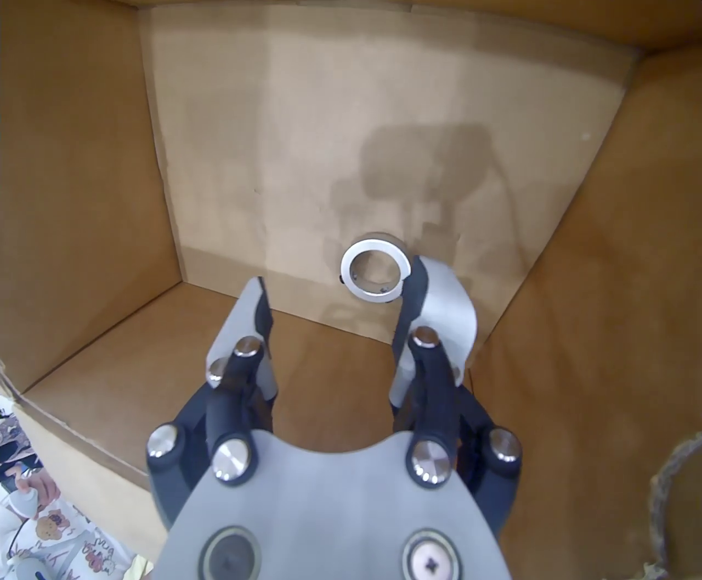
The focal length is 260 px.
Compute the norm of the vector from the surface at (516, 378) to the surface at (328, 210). roughly 0.159 m
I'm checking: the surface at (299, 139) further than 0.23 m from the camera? no
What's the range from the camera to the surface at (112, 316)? roughly 0.206 m
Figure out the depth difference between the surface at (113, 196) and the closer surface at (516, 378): roughly 0.036 m
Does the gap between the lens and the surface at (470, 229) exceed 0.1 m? yes
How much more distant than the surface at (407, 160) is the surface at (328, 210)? roughly 0.032 m
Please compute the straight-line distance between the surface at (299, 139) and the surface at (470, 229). roughly 0.124 m
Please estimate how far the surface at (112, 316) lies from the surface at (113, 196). roughly 0.094 m
